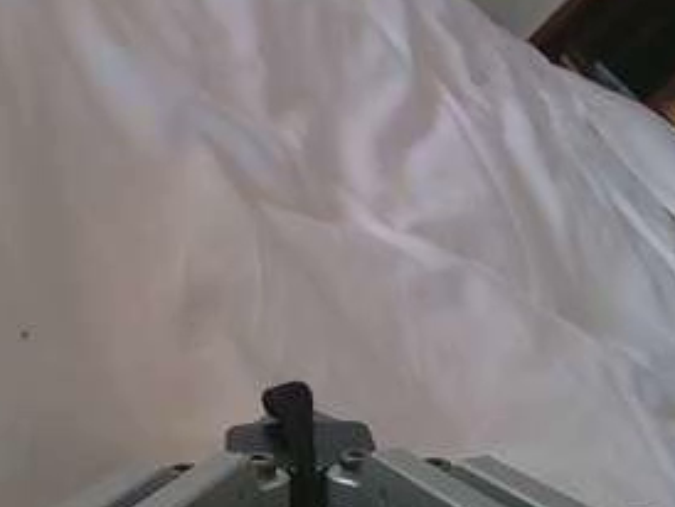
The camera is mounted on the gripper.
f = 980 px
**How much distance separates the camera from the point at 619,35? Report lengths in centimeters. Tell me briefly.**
The range from the camera to the point at 619,35 is 377.6 centimetres.

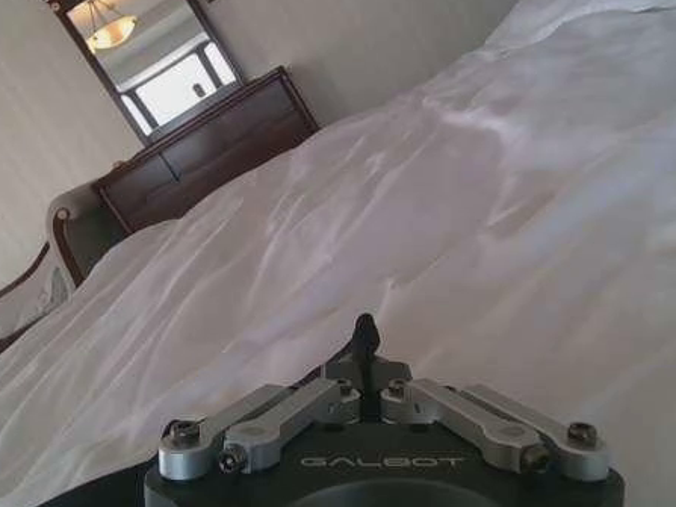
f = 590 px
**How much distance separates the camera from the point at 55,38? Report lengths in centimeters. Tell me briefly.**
The range from the camera to the point at 55,38 is 323.9 centimetres.

